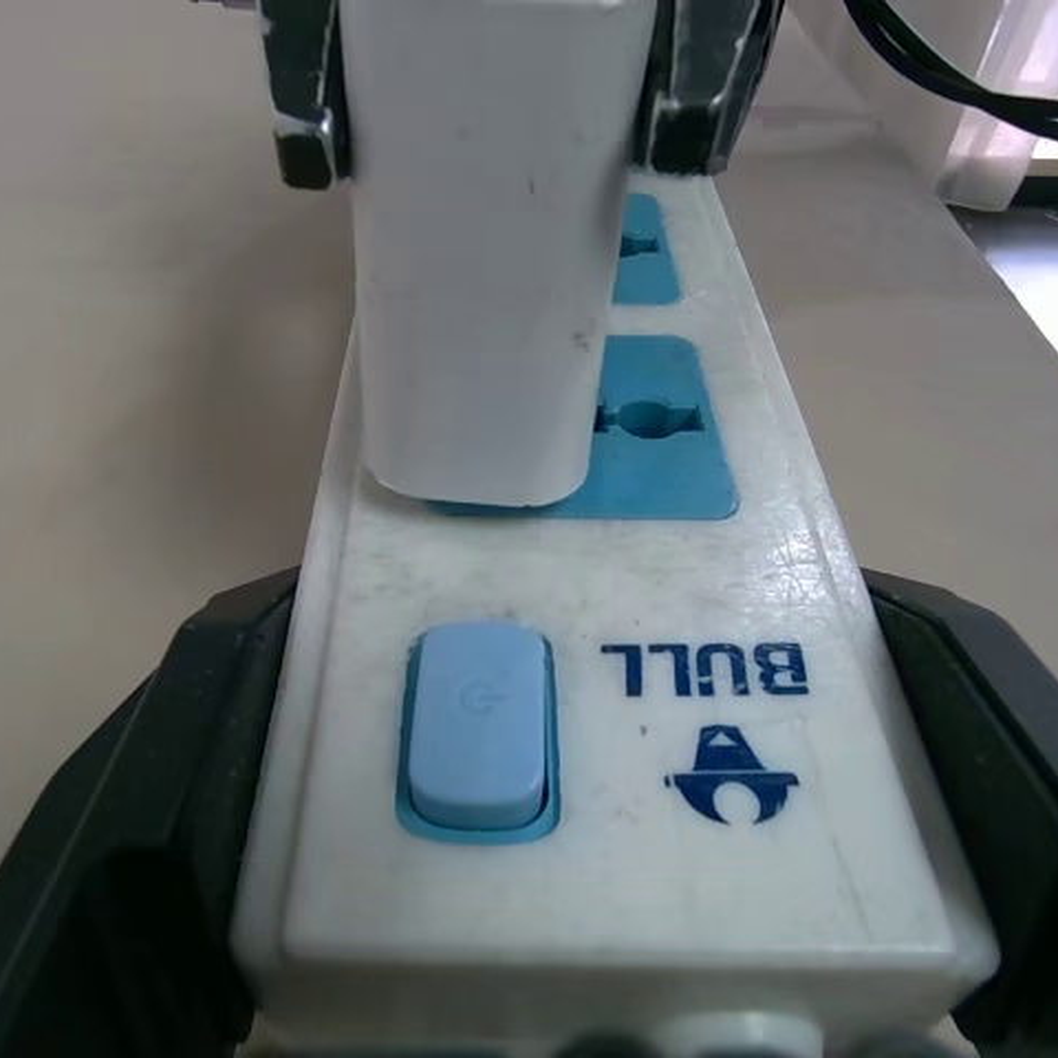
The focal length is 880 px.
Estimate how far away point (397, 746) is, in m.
0.074
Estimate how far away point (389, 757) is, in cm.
7.4
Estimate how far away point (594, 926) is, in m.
0.064
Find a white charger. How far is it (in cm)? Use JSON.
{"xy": [492, 243], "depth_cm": 7.3}
